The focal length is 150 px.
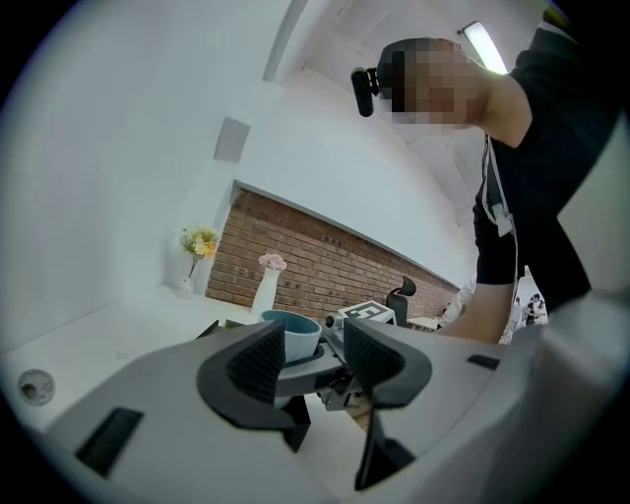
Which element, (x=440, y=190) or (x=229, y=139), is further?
(x=440, y=190)

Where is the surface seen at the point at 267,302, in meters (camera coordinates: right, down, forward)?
(-0.215, 0.236, 0.631)

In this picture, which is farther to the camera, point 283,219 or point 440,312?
point 440,312

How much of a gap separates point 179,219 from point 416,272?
232.0cm

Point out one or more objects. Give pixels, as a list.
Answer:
- cup [298, 335]

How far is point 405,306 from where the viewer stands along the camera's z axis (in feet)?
3.817

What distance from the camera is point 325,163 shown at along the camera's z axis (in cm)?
99.2

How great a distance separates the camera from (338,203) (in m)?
1.029

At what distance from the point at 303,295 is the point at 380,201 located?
103.8cm

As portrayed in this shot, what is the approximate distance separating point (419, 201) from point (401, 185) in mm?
434

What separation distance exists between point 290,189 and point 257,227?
0.319m

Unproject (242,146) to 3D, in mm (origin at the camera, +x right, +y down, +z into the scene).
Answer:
(-367, -529, 619)

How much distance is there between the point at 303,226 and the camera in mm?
1039

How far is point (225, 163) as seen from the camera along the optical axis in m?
0.650

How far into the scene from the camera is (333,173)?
101.9 centimetres

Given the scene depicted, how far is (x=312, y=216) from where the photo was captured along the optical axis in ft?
3.516

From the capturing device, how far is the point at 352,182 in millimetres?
1100

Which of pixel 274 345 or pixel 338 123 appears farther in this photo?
pixel 338 123
